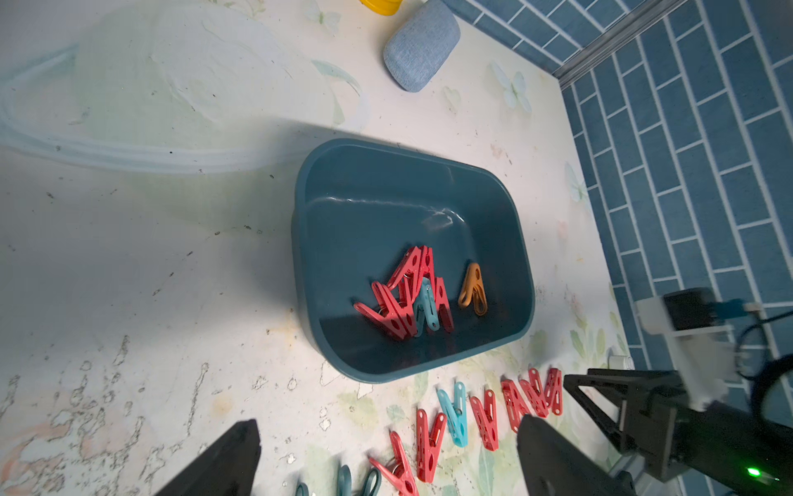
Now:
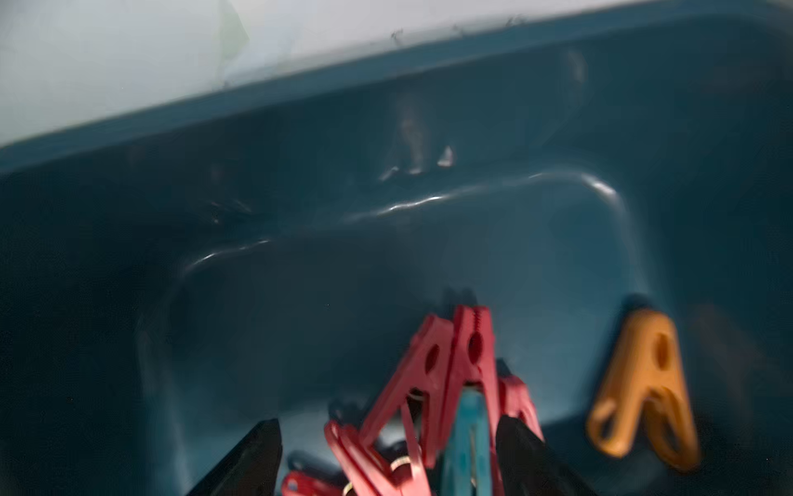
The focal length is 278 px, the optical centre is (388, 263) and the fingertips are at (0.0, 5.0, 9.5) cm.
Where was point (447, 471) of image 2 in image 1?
[418, 305]
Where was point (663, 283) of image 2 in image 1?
[476, 254]
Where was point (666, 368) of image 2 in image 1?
[479, 279]
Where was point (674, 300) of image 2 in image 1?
[479, 259]
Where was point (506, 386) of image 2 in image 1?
[436, 277]
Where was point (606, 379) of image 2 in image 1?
[463, 284]
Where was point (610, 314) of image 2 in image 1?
[463, 264]
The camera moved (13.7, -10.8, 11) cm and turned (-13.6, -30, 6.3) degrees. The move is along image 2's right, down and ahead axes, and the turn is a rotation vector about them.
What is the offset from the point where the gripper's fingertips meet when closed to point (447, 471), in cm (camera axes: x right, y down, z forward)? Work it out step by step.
In image 1: (418, 305)
Lens distortion: small
Without the rotation = (418, 305) rotated by (13.6, 30, -6.3) degrees = (593, 225)
Disparity in y = 225 - 471 = -246 px
Pixels from centre = 225 - 263 = -38 px
Depth = (focal length * move down - pixels from centre * move ahead) / disparity = (278 * (-10.8) - (-38) * 11) / (-246) = (-3002.4 - (-418)) / (-246) = -2584.4 / (-246) = 10.5 cm
Right of the camera: about 2.2 cm
Down from the camera: about 7.3 cm
Offset = (right, down, depth) - fingertips = (2.2, 7.3, 10.5) - (0.0, 5.0, 9.5) = (2.2, 2.3, 1.0) cm
Is that point where the fingertips would close? no
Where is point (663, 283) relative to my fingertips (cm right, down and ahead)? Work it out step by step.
In image 1: (476, 254)
Lens distortion: small
Without the rotation = (476, 254) rotated by (13.6, 30, -6.3) degrees = (697, 140)
Disparity in y = 140 - 283 = -143 px
Pixels from centre = 140 - 263 = -123 px
Depth = (focal length * move down - pixels from centre * move ahead) / disparity = (278 * (-10.8) - (-123) * 11) / (-143) = (-3002.4 - (-1353)) / (-143) = -1649.4 / (-143) = 11.5 cm
Right of the camera: about 11.5 cm
Down from the camera: about 0.7 cm
Offset = (right, down, depth) - fingertips = (11.5, 0.7, 11.5) - (0.0, 5.0, 9.5) = (11.5, -4.3, 2.0) cm
Is that point where the fingertips would close? no
